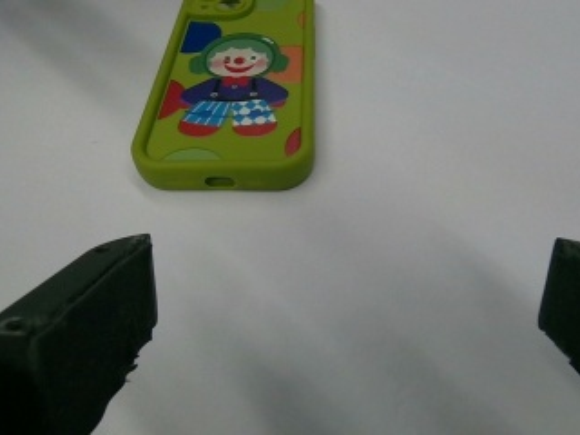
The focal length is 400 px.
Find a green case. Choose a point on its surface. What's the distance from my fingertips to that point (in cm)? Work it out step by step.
Where the fingertips would meet: pixel (339, 240), depth ≈ 11.2 cm
Green case: pixel (223, 136), depth ≈ 16.6 cm
Forward = object depth - fingertip depth = 16.6 - 11.2 = 5.4 cm
Right of the fingertips ≈ -4.4 cm
Down from the fingertips ≈ -4.0 cm
Straight-line distance = √(forward² + right² + down²) = √(5.4² + (-4.4)² + (-4.0)²) = 8.0 cm
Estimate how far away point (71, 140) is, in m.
0.183
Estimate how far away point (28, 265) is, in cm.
14.6
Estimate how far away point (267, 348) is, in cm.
12.7
